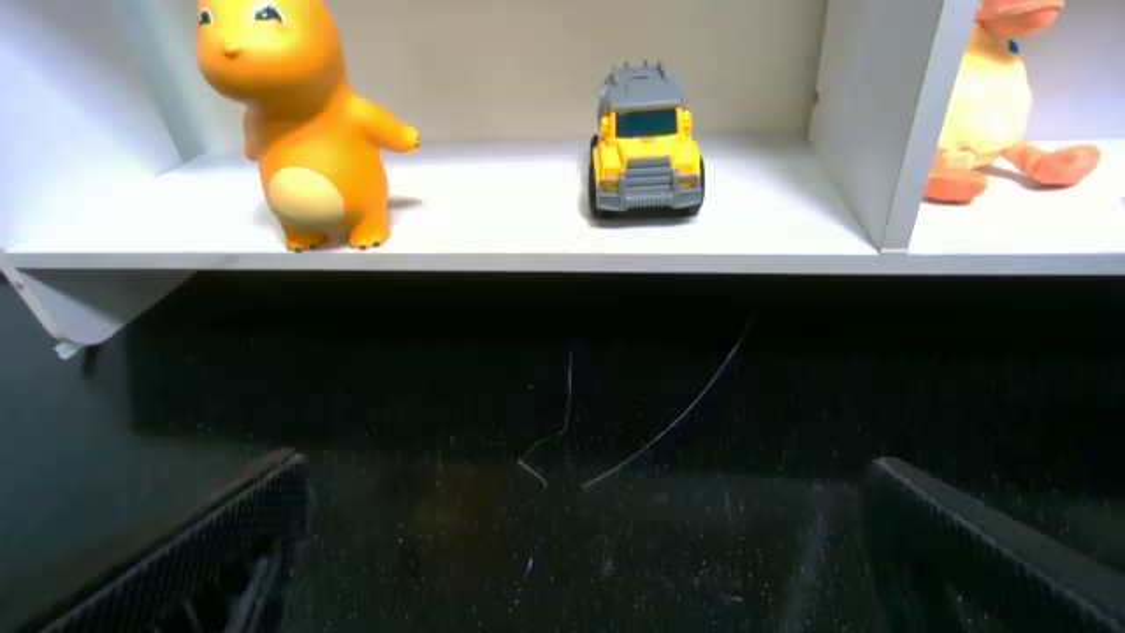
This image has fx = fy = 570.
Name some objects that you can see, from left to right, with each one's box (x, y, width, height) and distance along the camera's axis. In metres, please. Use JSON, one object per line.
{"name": "orange dinosaur toy", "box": [197, 0, 221, 251], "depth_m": 0.289}
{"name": "yellow toy truck", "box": [589, 62, 116, 158], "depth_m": 0.302}
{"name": "orange dinosaur toy", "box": [925, 0, 175, 204], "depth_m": 0.301}

